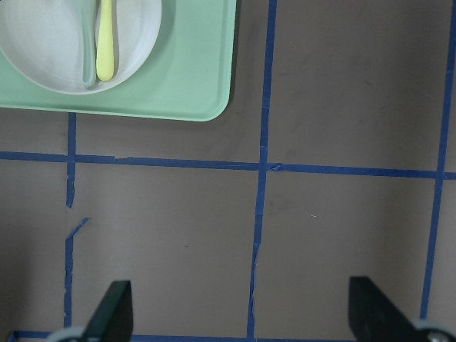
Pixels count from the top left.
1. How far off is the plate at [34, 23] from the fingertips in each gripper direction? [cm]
left by 22.9 cm; up by 19.3 cm; forward by 29.0 cm
